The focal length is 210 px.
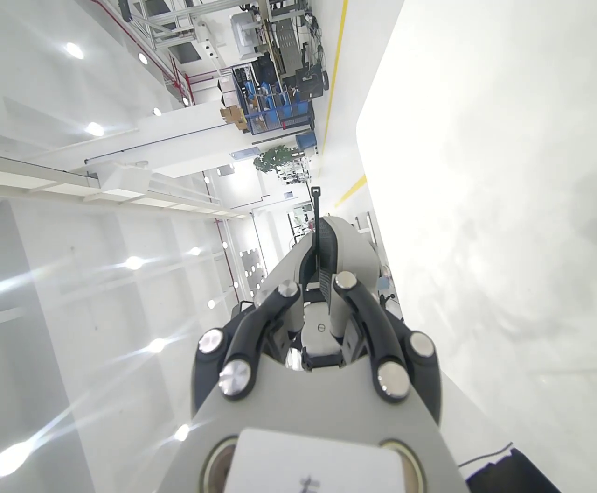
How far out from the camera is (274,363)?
64 millimetres

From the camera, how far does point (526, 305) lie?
19.8 centimetres

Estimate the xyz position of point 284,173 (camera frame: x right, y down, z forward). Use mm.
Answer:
(-1010, -1781, 6532)

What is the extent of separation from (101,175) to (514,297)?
6006 millimetres

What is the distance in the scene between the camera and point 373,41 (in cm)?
163.2

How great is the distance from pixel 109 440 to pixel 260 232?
522.5 centimetres

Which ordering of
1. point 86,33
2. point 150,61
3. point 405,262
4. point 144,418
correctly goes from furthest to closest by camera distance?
point 150,61, point 86,33, point 144,418, point 405,262

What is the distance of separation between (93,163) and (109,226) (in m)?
1.267

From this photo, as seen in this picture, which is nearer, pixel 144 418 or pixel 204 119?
pixel 144 418

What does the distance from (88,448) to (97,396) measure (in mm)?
602

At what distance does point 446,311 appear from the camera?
332 mm

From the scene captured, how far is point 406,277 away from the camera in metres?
0.455

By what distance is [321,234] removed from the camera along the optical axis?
118 millimetres

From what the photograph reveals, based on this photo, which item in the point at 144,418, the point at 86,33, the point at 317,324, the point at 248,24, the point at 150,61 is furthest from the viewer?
the point at 150,61

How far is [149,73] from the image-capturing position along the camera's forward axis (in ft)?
17.038

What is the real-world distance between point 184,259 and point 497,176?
6.379 metres

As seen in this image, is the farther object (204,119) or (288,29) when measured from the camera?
(204,119)

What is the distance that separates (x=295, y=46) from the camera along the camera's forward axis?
3.135 meters

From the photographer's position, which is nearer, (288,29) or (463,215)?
(463,215)

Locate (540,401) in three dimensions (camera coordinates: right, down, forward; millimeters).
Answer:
(222, 169, 205)

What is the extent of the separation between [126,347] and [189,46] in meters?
6.889

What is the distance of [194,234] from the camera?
6.023m

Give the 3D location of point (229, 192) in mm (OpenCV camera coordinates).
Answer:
(-2954, -1297, 7058)
